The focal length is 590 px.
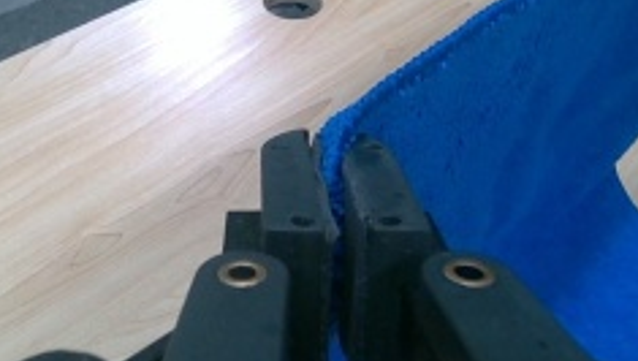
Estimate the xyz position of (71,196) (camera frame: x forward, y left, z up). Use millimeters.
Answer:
(340, 148, -10)

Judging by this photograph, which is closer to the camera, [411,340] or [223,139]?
[411,340]

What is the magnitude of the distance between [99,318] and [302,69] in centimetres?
22.8

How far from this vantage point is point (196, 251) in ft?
1.068

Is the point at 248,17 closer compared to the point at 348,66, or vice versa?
the point at 348,66

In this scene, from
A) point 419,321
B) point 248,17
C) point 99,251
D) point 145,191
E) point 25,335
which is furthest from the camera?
point 248,17

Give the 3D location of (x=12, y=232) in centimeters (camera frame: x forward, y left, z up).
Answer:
(32.1, 17.4, -3.0)

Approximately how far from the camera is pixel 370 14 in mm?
481

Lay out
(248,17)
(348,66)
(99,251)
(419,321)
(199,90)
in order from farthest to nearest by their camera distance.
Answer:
(248,17), (348,66), (199,90), (99,251), (419,321)

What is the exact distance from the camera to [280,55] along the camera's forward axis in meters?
0.439

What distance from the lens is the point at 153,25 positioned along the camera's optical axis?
1.475ft

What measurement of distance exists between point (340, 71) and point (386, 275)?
0.366m

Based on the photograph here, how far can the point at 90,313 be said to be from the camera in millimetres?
297

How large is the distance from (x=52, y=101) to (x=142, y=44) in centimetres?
8.4

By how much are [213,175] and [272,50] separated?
0.129m

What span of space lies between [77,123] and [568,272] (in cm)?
31.0

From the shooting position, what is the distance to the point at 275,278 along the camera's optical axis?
0.070m

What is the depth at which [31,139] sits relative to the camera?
0.365 metres

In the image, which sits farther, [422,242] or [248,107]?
[248,107]

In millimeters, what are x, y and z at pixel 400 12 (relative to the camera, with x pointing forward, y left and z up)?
(488, -66, 140)

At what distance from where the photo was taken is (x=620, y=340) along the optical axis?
12.47 inches

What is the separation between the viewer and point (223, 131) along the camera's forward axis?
38.5cm

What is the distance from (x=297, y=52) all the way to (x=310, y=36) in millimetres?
24
